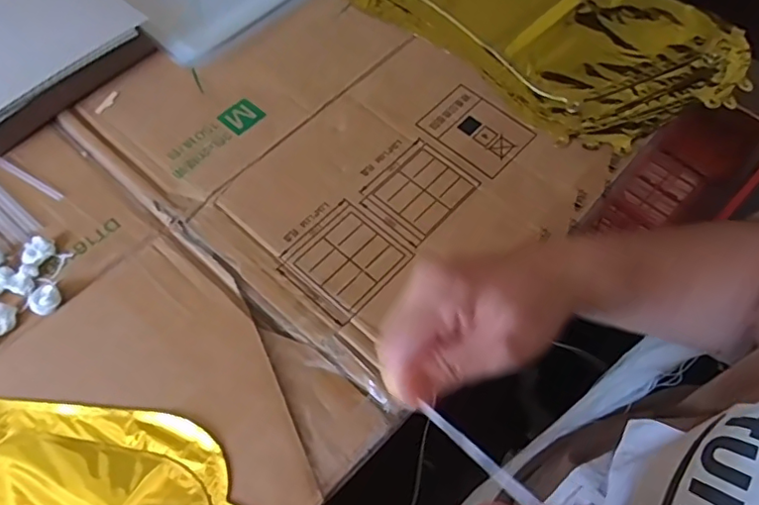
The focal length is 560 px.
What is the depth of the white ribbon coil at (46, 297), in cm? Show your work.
Endpoints: (31, 312), (57, 287)
True size ≈ 2.7 cm
Size in the image = √((57 − 31)² + (312 − 287)²) = 36 px
Distance from the camera = focal length × true size / size in the image = 560 × 2.7 / 36 = 42.0 cm
